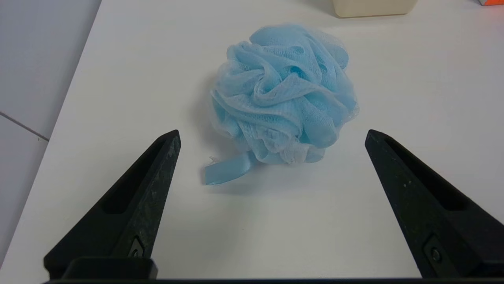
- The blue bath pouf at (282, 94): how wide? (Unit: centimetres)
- 11.8 centimetres
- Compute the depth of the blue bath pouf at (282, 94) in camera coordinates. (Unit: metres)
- 0.183 metres
